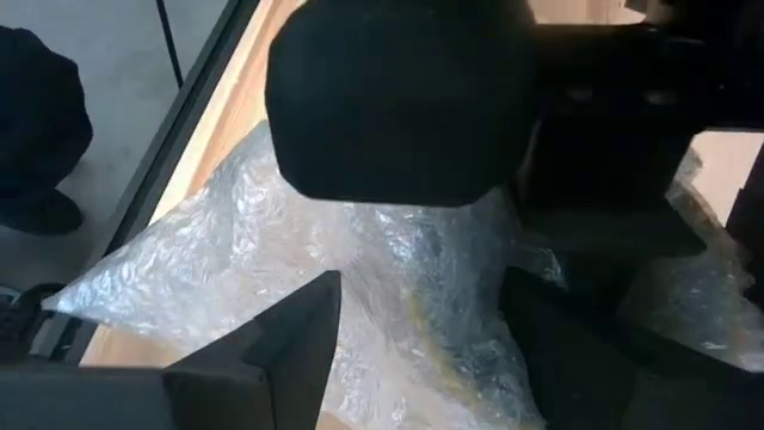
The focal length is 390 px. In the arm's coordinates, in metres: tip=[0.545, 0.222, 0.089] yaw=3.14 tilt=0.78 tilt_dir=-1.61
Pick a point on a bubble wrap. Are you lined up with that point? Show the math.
Bubble wrap: at (427, 368)
Where the gripper would land if it went straight down: (420, 282)
Error right in the image ≈ 0.001 m
Error up in the image ≈ -0.022 m
Image right, in the arm's axes = (cos(yaw), sin(yaw)) = (cos(3.14), sin(3.14)) = (-1.000, 0.002)
Image up, in the arm's axes = (-sin(yaw), cos(yaw)) = (-0.002, -1.000)
Move = error right × image right + error up × image up = 0.001 × (-1.000, 0.002) + (-0.022) × (-0.002, -1.000) = (-0.001, 0.022) m
Goal = tip + move = (0.545, 0.222) + (-0.001, 0.022) = (0.544, 0.244) m
Length of the move = √((-0.001)² + 0.022²) = 0.022 m
Lined up (within 0.02 m)? 0.022 ≥ 0.02, so no
